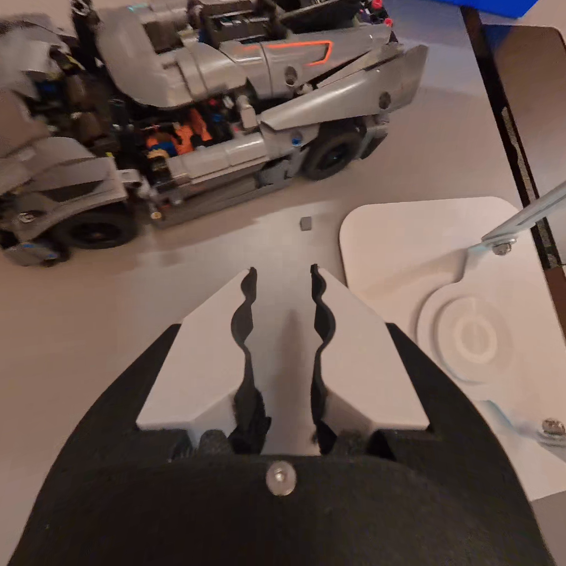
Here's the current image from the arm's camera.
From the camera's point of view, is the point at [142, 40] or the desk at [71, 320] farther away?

desk at [71, 320]

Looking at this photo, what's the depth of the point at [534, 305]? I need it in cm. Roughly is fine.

21

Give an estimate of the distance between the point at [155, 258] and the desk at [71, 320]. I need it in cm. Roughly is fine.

6

